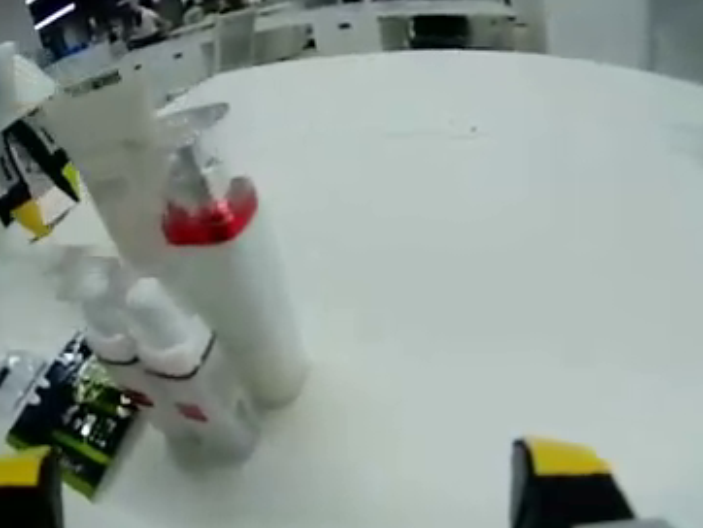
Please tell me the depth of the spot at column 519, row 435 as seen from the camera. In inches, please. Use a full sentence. The range from the camera to the spot at column 519, row 435 is 7.6 in.
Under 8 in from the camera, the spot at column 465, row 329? No.
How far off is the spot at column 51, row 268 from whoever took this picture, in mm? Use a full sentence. The range from the camera to the spot at column 51, row 268 is 379 mm.
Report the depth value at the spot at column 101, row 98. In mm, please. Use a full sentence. The distance between the lens and the spot at column 101, row 98 is 142 mm.
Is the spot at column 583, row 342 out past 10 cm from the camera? Yes.
